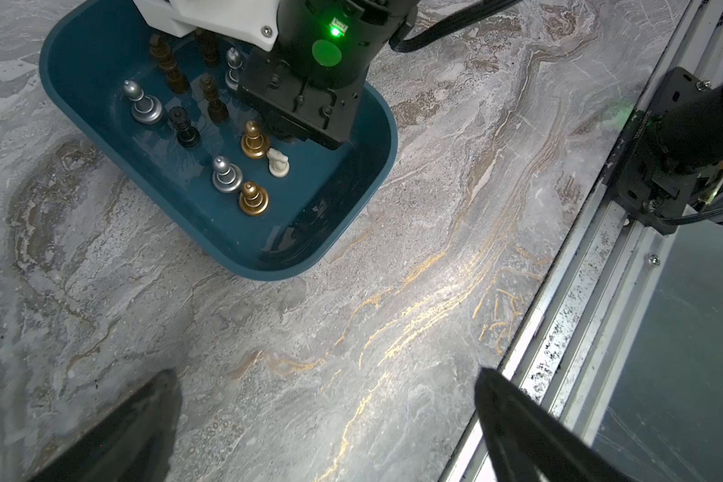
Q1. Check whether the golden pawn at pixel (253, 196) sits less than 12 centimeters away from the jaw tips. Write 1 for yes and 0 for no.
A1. 0

